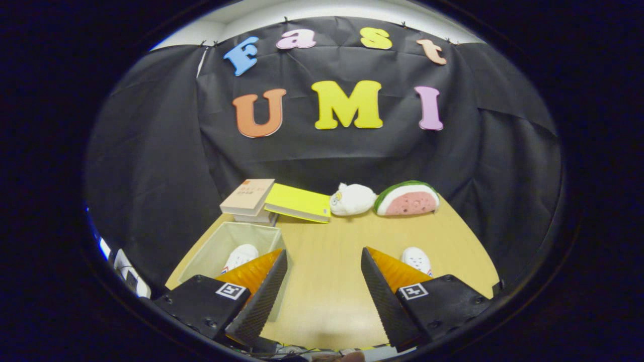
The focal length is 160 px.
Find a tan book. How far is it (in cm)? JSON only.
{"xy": [244, 201], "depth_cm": 57.4}
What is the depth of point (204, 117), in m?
0.775
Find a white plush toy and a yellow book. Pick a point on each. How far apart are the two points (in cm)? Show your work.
White plush toy: pixel (354, 197), depth: about 63.5 cm
Yellow book: pixel (292, 201), depth: about 62.4 cm
Difference across the image: about 24.6 cm
Depth difference = 63.5 - 62.4 = 1.1 cm
Distance = sqrt(difference across the image^2 + depth difference^2) = sqrt(24.6^2 + 1.1^2) = 24.6 cm
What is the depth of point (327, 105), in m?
0.749
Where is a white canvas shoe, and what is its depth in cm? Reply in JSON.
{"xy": [414, 258], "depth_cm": 34.4}
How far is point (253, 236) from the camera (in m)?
0.395
